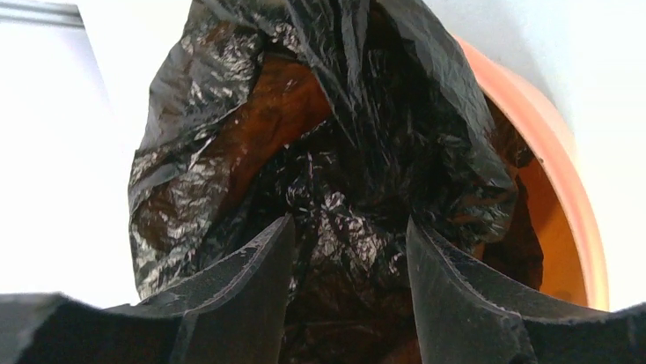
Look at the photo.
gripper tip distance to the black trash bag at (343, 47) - 0.07 meters
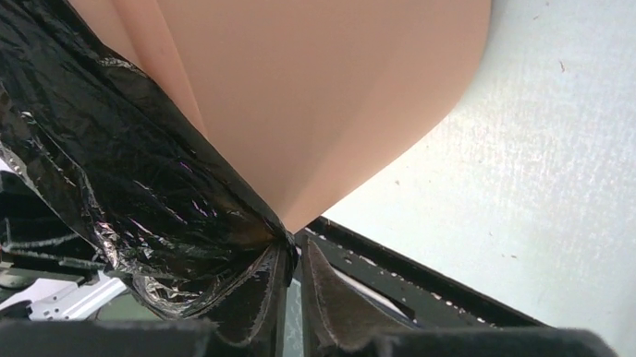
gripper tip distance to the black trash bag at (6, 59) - 0.11 meters
